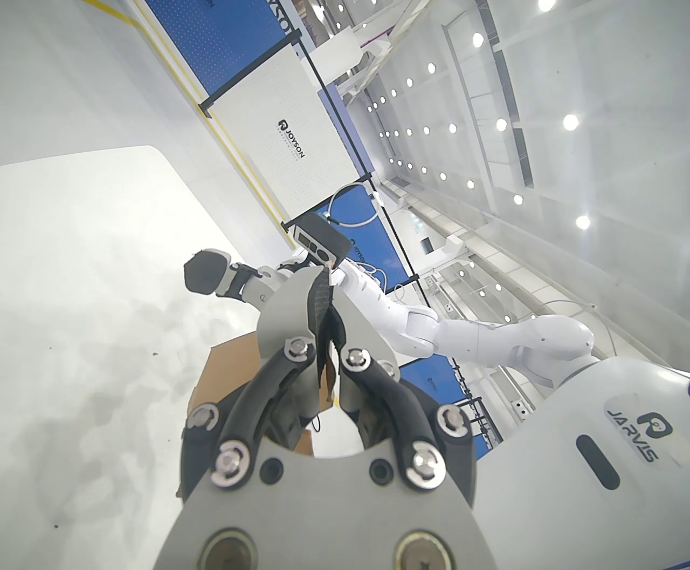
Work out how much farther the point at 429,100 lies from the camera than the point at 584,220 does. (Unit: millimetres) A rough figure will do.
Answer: I'd say 1633 millimeters.
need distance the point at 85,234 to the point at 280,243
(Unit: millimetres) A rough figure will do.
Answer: Roughly 2480 millimeters in a straight line.
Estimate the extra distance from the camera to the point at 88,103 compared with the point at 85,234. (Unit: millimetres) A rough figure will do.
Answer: Estimated 857 millimeters.
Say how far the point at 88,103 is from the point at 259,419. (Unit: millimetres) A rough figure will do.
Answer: Straight line: 1873 millimeters.
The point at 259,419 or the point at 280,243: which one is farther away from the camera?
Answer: the point at 280,243
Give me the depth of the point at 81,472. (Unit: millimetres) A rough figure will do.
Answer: The point at 81,472 sits about 200 millimeters away.
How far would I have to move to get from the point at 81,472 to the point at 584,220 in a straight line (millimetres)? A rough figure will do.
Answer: I get 5496 millimeters.
